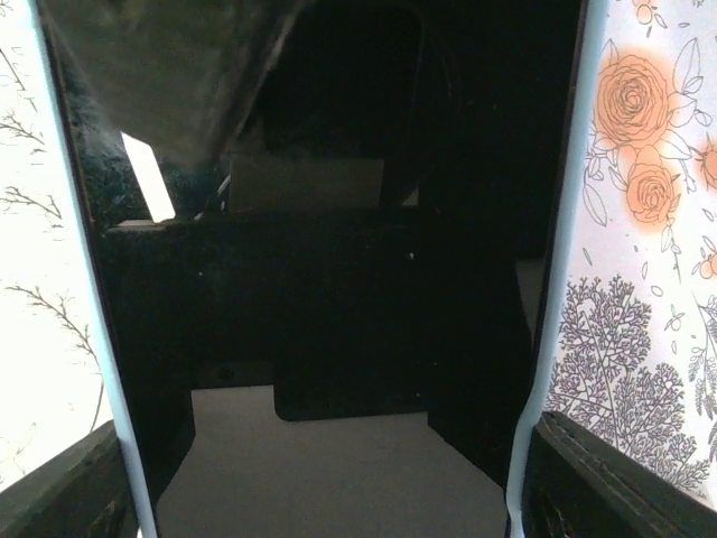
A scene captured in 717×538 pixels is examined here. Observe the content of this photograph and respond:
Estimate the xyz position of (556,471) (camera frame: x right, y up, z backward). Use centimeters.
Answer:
(3.0, -3.0, -7.4)

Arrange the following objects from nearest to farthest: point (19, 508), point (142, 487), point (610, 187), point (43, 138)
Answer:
point (19, 508) < point (142, 487) < point (43, 138) < point (610, 187)

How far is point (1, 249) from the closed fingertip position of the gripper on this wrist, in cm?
12.7

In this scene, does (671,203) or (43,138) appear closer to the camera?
(43,138)

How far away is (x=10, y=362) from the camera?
0.15m

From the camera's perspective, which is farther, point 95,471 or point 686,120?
point 686,120

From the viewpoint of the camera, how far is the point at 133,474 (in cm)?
7.6

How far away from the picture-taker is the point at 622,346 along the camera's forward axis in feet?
0.74

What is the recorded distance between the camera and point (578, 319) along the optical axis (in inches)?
8.49

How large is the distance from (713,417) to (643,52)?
0.17m

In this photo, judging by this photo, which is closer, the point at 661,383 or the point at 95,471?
the point at 95,471

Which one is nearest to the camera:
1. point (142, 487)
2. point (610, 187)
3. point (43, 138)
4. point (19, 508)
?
point (19, 508)

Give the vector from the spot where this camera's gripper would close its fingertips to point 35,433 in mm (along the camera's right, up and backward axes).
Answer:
(-103, -20, -56)

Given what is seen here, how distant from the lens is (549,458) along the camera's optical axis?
76 mm

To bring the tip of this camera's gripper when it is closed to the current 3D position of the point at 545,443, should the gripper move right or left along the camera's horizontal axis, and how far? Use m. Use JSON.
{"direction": "right", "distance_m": 0.034}

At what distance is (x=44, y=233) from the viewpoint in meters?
0.15

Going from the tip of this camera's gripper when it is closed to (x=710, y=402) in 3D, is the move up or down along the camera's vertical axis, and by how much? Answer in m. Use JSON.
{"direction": "down", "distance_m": 0.030}

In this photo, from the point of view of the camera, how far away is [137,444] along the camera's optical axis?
0.08 metres

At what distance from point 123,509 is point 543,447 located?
66 mm

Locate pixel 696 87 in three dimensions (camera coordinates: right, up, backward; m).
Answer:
(0.153, 0.082, -0.229)

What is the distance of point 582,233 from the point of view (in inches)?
8.39

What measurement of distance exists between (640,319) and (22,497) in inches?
9.43

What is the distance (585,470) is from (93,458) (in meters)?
0.07

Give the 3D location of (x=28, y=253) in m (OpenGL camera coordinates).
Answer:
(-0.107, 0.005, -0.148)

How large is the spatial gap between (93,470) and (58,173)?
117 mm

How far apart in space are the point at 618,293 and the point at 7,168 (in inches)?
9.61

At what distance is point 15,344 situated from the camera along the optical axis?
0.485 feet
